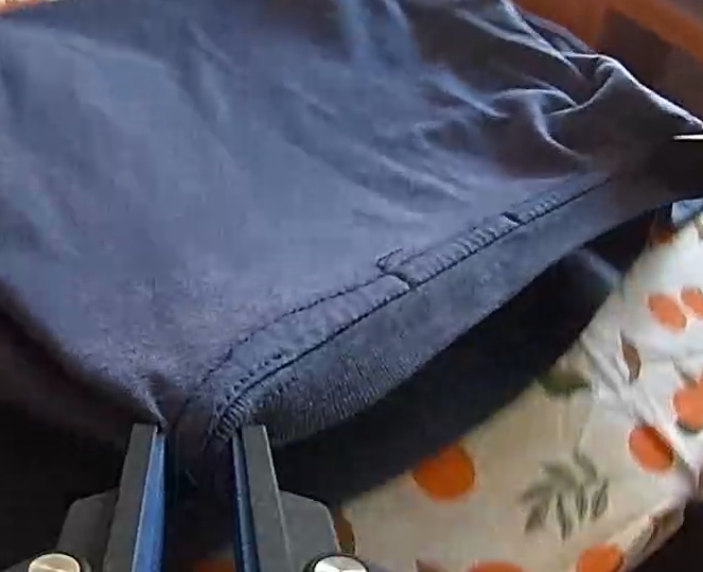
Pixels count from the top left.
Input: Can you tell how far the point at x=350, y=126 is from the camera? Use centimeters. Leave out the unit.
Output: 22.7
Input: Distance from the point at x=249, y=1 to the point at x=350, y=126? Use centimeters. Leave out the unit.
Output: 10.4
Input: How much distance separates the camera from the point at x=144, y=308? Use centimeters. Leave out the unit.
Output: 13.4
